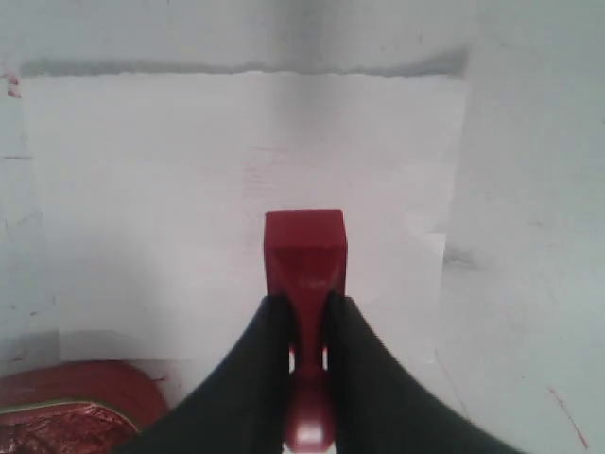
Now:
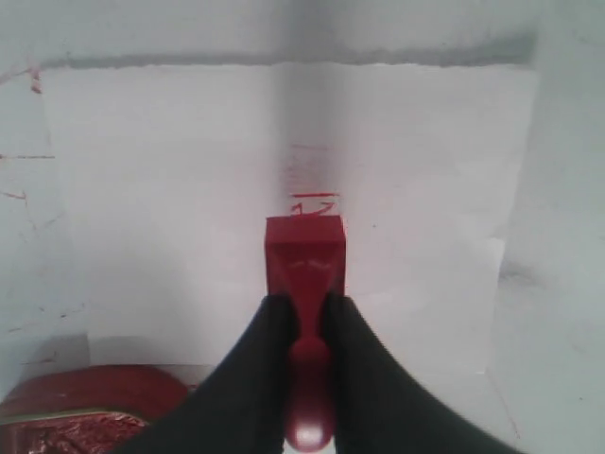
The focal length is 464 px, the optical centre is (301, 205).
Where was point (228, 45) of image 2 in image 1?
[196, 55]
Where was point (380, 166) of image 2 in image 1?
[335, 165]
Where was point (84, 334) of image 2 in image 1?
[55, 330]
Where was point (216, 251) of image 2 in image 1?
[184, 246]
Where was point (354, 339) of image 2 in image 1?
on the gripper
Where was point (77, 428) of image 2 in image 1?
[45, 426]
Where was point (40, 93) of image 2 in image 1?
[17, 97]
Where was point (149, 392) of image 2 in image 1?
[120, 384]
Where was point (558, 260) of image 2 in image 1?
[492, 248]
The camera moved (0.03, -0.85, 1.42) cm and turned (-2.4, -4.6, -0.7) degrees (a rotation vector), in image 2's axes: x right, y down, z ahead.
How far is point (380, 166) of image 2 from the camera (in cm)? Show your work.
In image 1: (335, 165)
Lens distortion: small
Corrected for the turn = (335, 165) rotated by (2.4, 4.6, 0.7) degrees = (374, 146)
Parallax in y = 146 − 166 = -20 px
Pixels from centre = 146 − 205 = -59 px
Depth = (focal length × move down − pixels from centre × move ahead) ÷ parallax = (464 × (-0.85) − (-59) × 1.42) ÷ (-20) = (-394.4 − (-83.78)) ÷ (-20) = -310.62 ÷ (-20) = 15.5 cm
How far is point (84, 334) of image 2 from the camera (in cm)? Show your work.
In image 1: (55, 330)
Lens distortion: small
Corrected for the turn = (55, 330) rotated by (2.4, 4.6, 0.7) degrees = (102, 302)
Parallax in y = 302 − 334 = -32 px
Pixels from centre = 302 − 205 = 97 px
Depth = (focal length × move down − pixels from centre × move ahead) ÷ parallax = (464 × (-0.85) − 97 × 1.42) ÷ (-32) = (-394.4 − 137.74) ÷ (-32) = -532.14 ÷ (-32) = 16.6 cm
